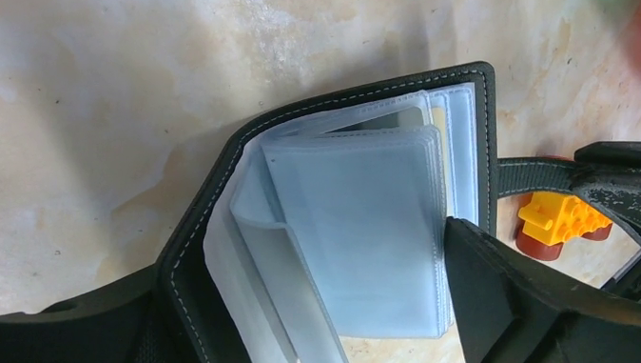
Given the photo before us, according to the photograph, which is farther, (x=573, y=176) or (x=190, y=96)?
(x=573, y=176)

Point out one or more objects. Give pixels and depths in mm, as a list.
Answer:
- open black stitched card holder (197, 233): 111 mm

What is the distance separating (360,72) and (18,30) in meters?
0.105

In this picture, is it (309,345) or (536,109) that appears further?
(536,109)

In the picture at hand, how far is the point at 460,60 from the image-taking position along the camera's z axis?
18.3cm

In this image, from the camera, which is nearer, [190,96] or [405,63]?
[190,96]

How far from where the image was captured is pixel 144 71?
0.398ft

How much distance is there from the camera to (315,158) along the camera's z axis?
0.415ft

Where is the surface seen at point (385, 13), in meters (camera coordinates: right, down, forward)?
(0.025, -0.064, 0.154)

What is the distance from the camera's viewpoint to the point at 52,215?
0.124 meters

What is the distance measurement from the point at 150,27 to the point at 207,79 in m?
0.021

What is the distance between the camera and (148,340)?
85mm

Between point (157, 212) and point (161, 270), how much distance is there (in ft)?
0.149

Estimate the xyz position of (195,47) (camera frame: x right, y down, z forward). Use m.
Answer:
(-0.038, -0.041, 0.126)

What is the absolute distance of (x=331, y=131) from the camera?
13.3 cm

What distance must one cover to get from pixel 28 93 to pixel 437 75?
0.122 meters

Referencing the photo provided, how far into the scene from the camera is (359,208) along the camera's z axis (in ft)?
0.432

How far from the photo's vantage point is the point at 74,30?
0.110 m
